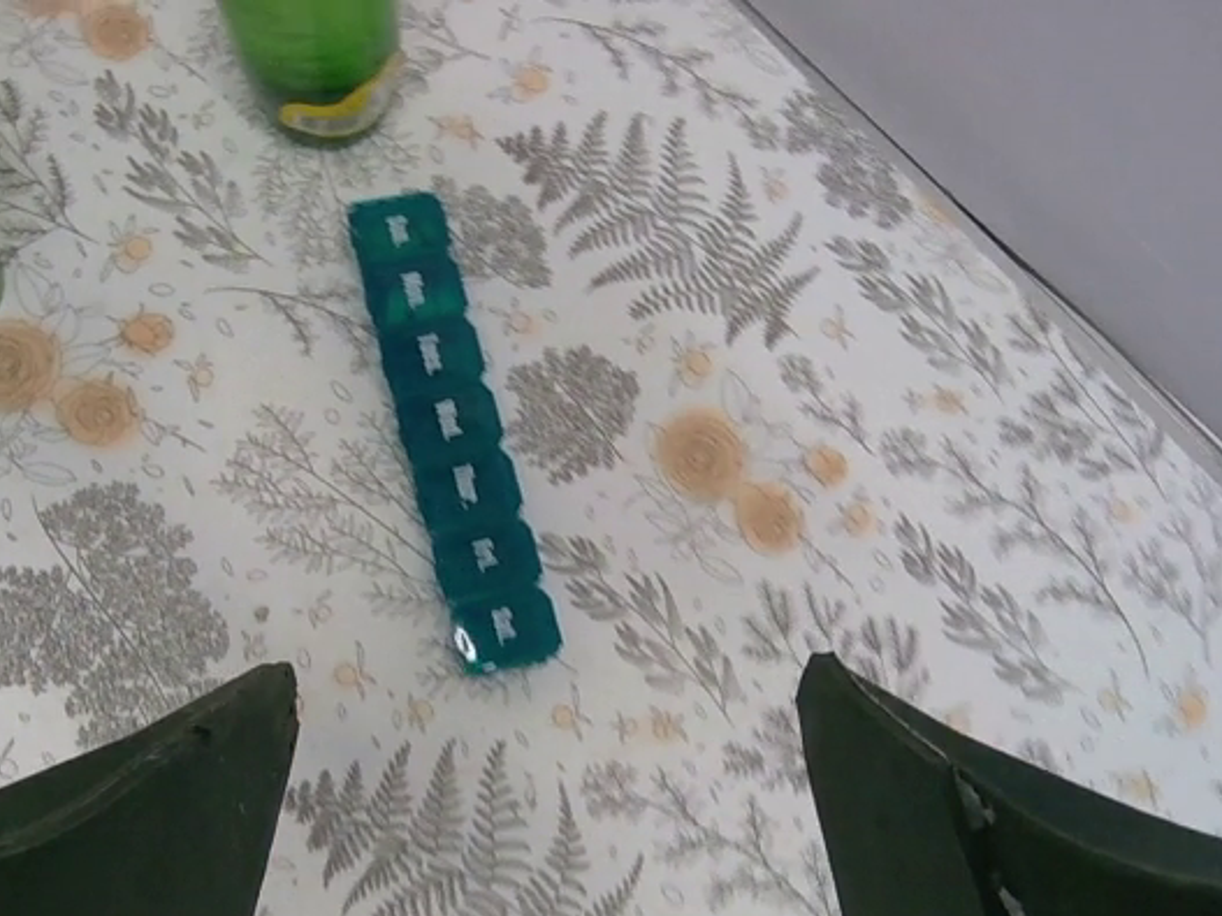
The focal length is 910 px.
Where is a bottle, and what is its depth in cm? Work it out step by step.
Position in the image: (321, 59)
Edge pixels: (249, 71), (397, 71)
Span in pixels = 397 − 249 = 148 px
Physical span ≈ 5.8 cm
Depth = focal length × physical span ÷ span in pixels = 910 × 5.8 ÷ 148 = 35.7 cm
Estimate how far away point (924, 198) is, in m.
0.439
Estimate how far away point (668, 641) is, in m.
0.381
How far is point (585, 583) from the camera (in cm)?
38.0
